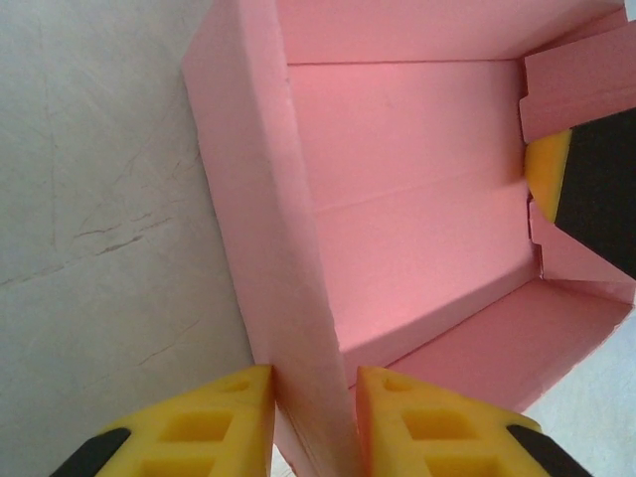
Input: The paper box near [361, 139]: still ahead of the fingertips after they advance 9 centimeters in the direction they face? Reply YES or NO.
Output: NO.
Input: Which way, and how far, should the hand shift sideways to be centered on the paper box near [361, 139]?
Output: Right 15 millimeters.
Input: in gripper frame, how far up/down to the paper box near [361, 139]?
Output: Up 47 millimeters.
